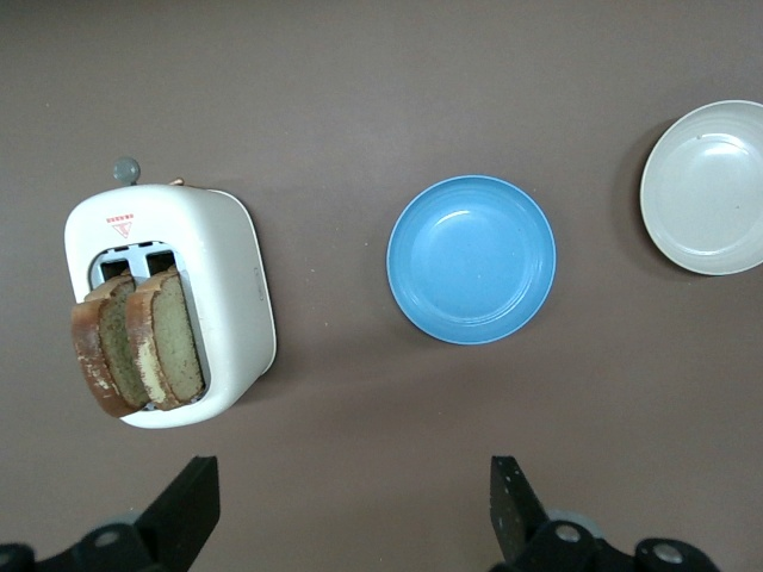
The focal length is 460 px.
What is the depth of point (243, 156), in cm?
54.8
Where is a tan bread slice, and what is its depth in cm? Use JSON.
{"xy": [99, 334], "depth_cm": 34.4}
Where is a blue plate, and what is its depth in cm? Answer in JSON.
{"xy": [472, 250], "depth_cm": 55.8}
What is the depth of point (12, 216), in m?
0.557
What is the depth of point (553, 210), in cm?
55.8
